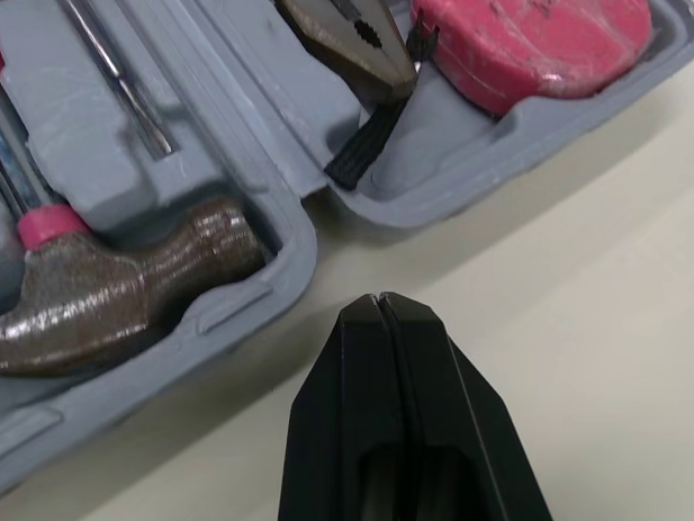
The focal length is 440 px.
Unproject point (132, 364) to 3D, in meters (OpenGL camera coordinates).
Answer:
(-0.039, -0.019, -0.080)

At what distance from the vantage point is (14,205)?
0.306 feet

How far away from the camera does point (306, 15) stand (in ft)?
0.378

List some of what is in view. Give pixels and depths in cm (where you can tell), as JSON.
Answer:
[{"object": "pliers", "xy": [342, 38], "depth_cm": 11.3}, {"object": "pale table", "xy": [582, 333]}, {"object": "grey tool case", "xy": [287, 250], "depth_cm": 9.1}, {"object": "hammer", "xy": [110, 301], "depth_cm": 8.6}, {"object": "pink tape measure", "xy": [535, 34], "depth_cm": 11.3}]

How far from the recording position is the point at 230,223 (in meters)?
0.092

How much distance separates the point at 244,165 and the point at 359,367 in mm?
52

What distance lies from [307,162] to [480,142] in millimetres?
48

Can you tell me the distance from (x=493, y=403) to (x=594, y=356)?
0.187 feet

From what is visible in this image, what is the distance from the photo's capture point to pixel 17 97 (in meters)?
0.100

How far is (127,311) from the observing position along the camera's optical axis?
0.086m

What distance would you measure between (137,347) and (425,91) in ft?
0.323

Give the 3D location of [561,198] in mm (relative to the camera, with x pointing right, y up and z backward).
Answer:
(59, 17, -120)

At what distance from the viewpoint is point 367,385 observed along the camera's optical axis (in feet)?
0.213

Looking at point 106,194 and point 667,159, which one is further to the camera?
point 667,159

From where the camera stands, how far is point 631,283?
0.375 ft

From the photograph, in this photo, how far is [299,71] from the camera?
4.27 inches

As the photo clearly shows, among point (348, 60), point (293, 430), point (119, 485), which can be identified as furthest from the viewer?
point (348, 60)

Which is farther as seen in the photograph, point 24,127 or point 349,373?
point 24,127
